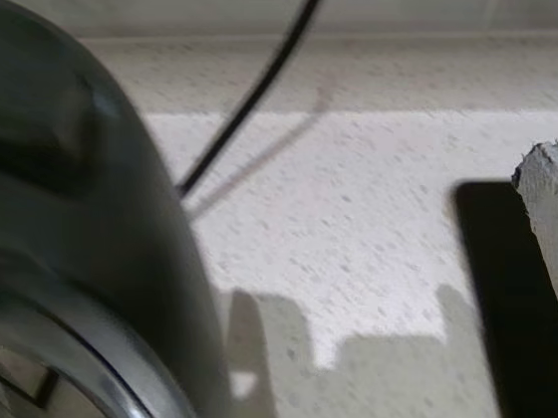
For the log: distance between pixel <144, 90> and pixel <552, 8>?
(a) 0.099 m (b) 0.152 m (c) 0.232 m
(c)
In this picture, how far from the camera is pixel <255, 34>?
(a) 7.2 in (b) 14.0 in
(b)
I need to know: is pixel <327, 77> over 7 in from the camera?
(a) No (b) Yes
(b)
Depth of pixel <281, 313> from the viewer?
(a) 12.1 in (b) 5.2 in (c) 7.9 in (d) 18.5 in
(a)
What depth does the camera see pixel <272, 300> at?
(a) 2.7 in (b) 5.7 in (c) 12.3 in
(c)
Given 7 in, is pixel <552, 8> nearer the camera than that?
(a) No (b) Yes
(a)
